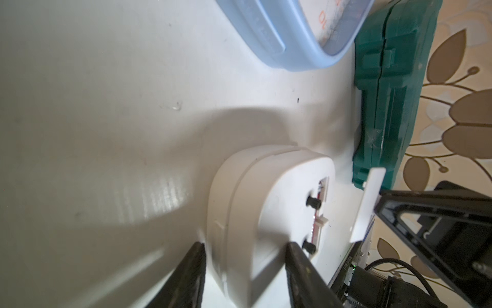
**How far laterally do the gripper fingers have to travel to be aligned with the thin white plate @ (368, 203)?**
Right 10.7 cm

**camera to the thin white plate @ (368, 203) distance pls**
14.9 cm

